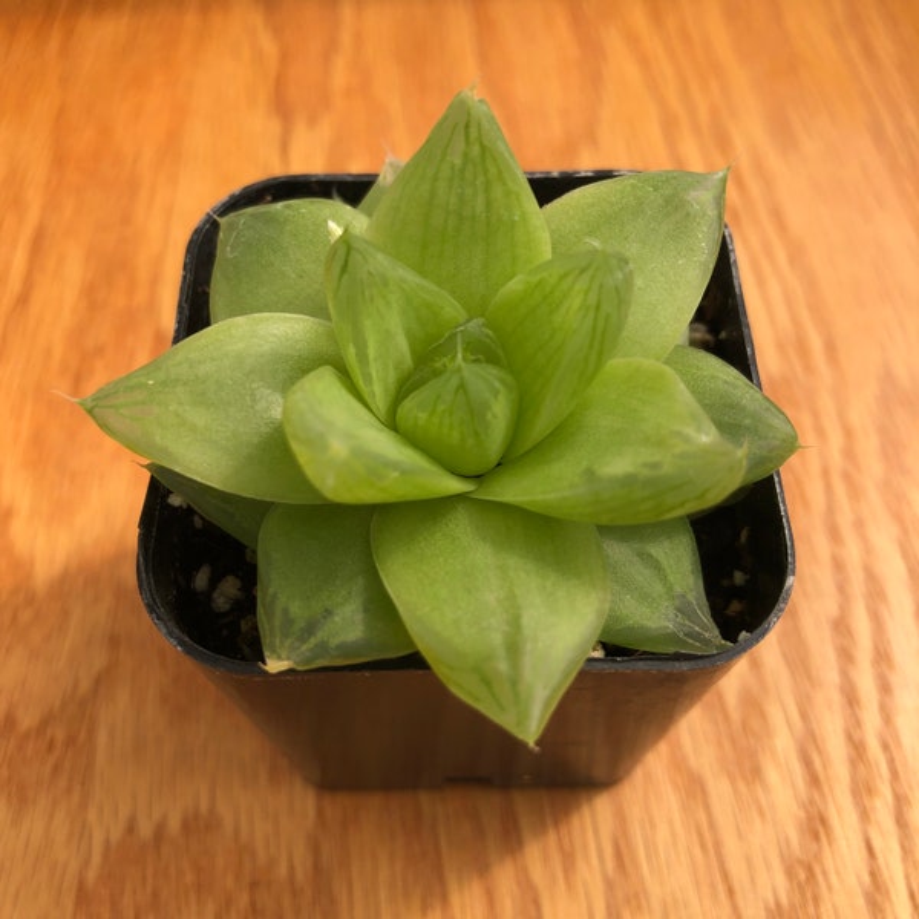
1. For a 6 inches opening, is the black plastic pot seen at 405,691 narrow enough?
Options: Yes | No
Yes
2. Tell me the distance from the viewpoint to the leaf rosette seen at 461,417.
Options: 10.2 inches | 19.5 inches | 5.3 inches
5.3 inches
3. How wide is the leaf rosette seen at 461,417, for grasping purposes?
Options: 1.3 inches | 2.5 inches
2.5 inches
4. closer to camera: the green leaf seen at 624,454 or the black plastic pot seen at 405,691?
Options: the green leaf | the black plastic pot
the green leaf
5. Give your best guess for how wide the green leaf seen at 624,454 is.
Options: 1.1 inches | 0.5 inches
0.5 inches
6. How wide is the central rosette bud seen at 460,402, for grasping purposes?
0.4 inches
7. Quick check: the pointed leaf tip seen at 463,209 wider than 1 inch?
Options: No | Yes
No
